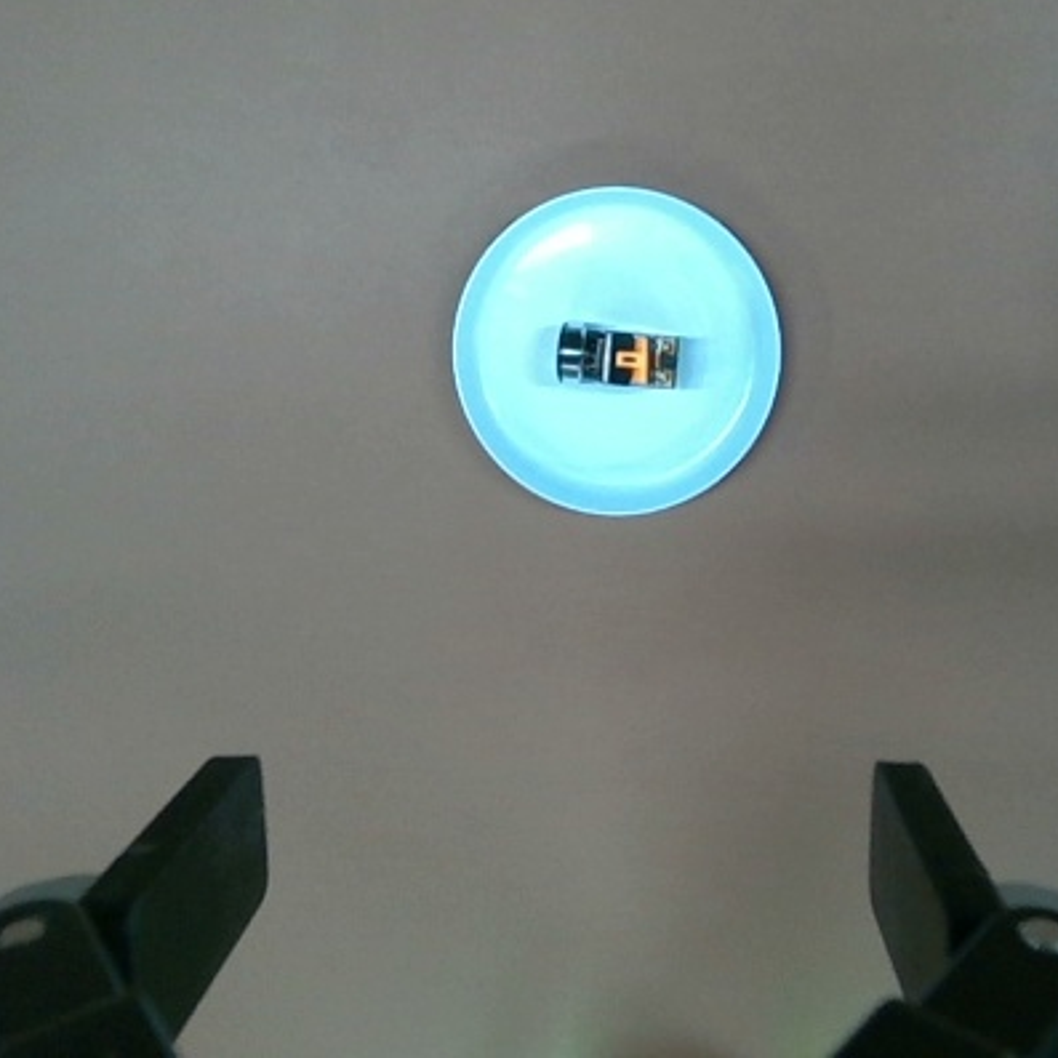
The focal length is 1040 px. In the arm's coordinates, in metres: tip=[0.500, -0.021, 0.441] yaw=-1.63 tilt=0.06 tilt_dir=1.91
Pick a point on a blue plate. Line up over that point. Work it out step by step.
Blue plate: pixel (622, 459)
Spot straight below the gripper: (660, 450)
Offset right in the image ≈ -0.023 m
Offset up in the image ≈ -0.006 m
Image right, in the arm's axes = (cos(yaw), sin(yaw)) = (cos(-1.63), sin(-1.63)) = (-0.059, -0.998)
Image up, in the arm's axes = (-sin(yaw), cos(yaw)) = (0.998, -0.059)
Move = offset right * image right + offset up * image up = -0.023 * (-0.059, -0.998) + (-0.006) * (0.998, -0.059) = (-0.005, 0.023) m
Goal = tip + move = (0.500, -0.021) + (-0.005, 0.023) = (0.495, 0.002) m
Distance to move = sqrt((-0.005)^2 + 0.023^2) = 0.024 m
Lined up before moving (within 0.02 m)? 0.024 >= 0.02, so no
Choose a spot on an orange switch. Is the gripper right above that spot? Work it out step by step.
Orange switch: pixel (624, 358)
Spot straight below the gripper: (660, 450)
Offset right in the image ≈ -0.017 m
Offset up in the image ≈ 0.055 m
Image right, in the arm's axes = (cos(yaw), sin(yaw)) = (cos(-1.63), sin(-1.63)) = (-0.059, -0.998)
Image up, in the arm's axes = (-sin(yaw), cos(yaw)) = (0.998, -0.059)
Move = offset right * image right + offset up * image up = -0.017 * (-0.059, -0.998) + 0.055 * (0.998, -0.059) = (0.056, 0.014) m
Goal = tip + move = (0.500, -0.021) + (0.056, 0.014) = (0.556, -0.007) m
Distance to move = sqrt(0.056^2 + 0.014^2) = 0.058 m
Lined up (within 0.02 m)? 0.058 >= 0.02, so no
